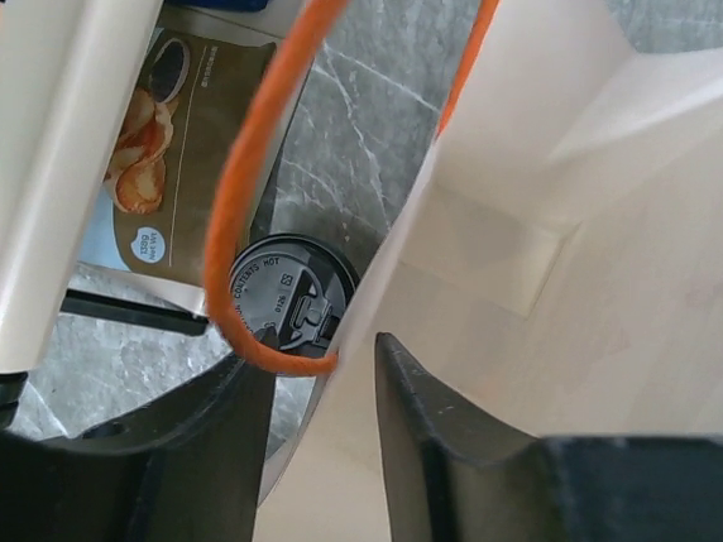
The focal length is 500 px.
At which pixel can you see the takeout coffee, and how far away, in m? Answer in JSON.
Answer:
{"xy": [290, 293], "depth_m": 0.299}

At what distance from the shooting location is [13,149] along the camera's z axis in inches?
7.69

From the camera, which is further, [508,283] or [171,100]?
[508,283]

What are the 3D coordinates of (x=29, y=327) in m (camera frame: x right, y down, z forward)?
(-0.142, 0.024, 0.205)

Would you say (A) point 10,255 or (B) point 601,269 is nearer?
(A) point 10,255

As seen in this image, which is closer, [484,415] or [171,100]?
[484,415]

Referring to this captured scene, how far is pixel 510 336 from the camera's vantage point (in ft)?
1.293

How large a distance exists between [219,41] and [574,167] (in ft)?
0.953

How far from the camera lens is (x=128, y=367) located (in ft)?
1.426

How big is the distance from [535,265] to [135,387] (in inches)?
14.17

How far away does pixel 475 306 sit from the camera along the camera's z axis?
40.0cm

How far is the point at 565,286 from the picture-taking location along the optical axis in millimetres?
395

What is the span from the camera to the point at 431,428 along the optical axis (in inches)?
3.05

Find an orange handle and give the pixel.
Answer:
[239,167]

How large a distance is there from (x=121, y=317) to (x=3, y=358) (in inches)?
6.79

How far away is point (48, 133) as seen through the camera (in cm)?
19.2

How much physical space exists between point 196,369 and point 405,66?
310 mm

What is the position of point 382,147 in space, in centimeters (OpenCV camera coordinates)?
(1.7, -10.1, 40.7)

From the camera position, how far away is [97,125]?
20.0cm
